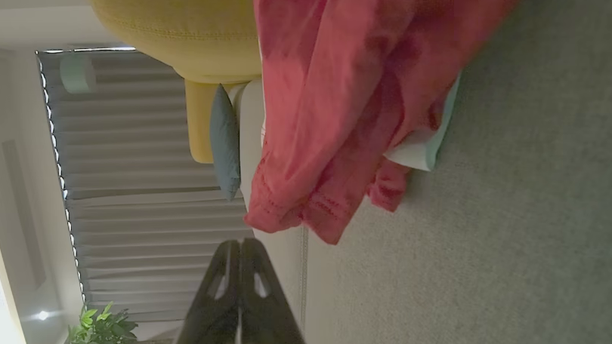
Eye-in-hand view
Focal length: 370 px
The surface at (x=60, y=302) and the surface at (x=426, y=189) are 476.0 cm apart.
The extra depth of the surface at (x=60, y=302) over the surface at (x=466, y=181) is 353.9 cm.
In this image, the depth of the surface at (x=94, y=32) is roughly 238.5 cm.
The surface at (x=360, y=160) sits 16.5 cm from the camera.
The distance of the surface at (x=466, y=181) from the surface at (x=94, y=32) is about 281.3 cm.
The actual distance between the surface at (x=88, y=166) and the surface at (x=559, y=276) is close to 417.5 cm.
